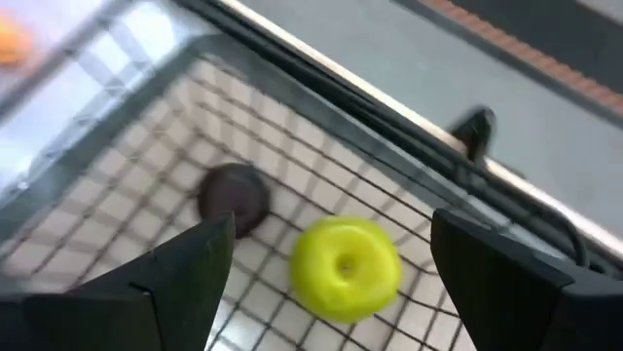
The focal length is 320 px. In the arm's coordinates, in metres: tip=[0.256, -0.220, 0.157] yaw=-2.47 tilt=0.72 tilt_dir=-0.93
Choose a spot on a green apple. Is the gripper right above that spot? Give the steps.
Green apple: at (346, 268)
Spot straight below the gripper: (322, 258)
Error right in the picture ≈ 0.015 m
Error up in the picture ≈ -0.007 m
Picture right, in the arm's axes = (cos(yaw), sin(yaw)) = (cos(-2.47), sin(-2.47)) = (-0.783, -0.622)
Picture up, in the arm's axes = (-sin(yaw), cos(yaw)) = (0.622, -0.783)
Move = error right × picture right + error up × picture up = 0.015 × (-0.783, -0.622) + (-0.007) × (0.622, -0.783) = (-0.016, -0.004) m
New position = tip + move = (0.256, -0.220) + (-0.016, -0.004) = (0.240, -0.224) m
Distance to move = √((-0.016)² + (-0.004)²) = 0.016 m
Lined up (within 0.02 m)? 0.016 < 0.02, so yes
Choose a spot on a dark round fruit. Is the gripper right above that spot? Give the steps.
Dark round fruit: at (234, 198)
Spot straight below the gripper: (322, 258)
Error right in the picture ≈ -0.061 m
Error up in the picture ≈ 0.041 m
Picture right, in the arm's axes = (cos(yaw), sin(yaw)) = (cos(-2.47), sin(-2.47)) = (-0.783, -0.622)
Picture up, in the arm's axes = (-sin(yaw), cos(yaw)) = (0.622, -0.783)
Move = error right × picture right + error up × picture up = -0.061 × (-0.783, -0.622) + 0.041 × (0.622, -0.783) = (0.073, 0.006) m
New position = tip + move = (0.256, -0.220) + (0.073, 0.006) = (0.329, -0.214) m
Distance to move = √(0.073² + 0.006²) = 0.073 m
Lined up (within 0.02 m)? 0.073 ≥ 0.02, so no
